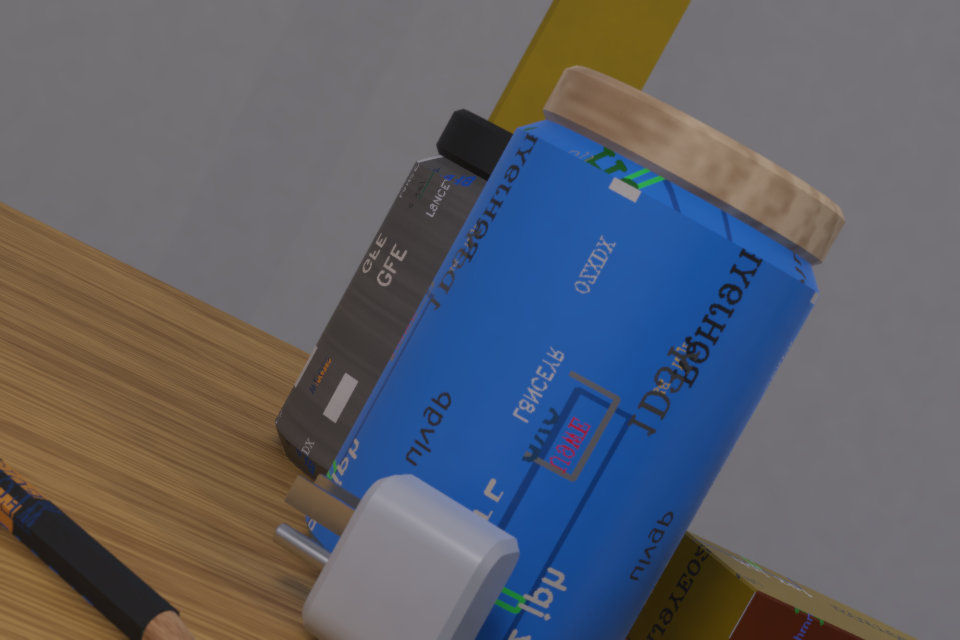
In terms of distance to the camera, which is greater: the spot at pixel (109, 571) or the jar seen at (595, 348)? the jar seen at (595, 348)
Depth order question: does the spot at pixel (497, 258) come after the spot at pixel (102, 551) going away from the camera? yes
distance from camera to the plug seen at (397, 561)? 36.0 cm
